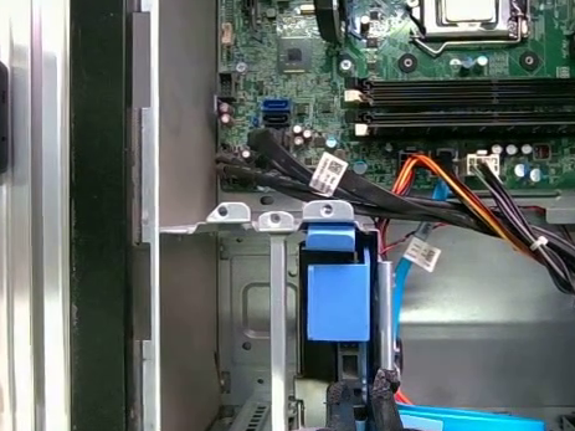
The camera is separated from the disk at x=338, y=299 by 7 in.
The vector from the disk at x=338, y=299 to the surface at x=62, y=291 has a length of 10 in.
The depth of the surface at x=471, y=131 is 11 in.
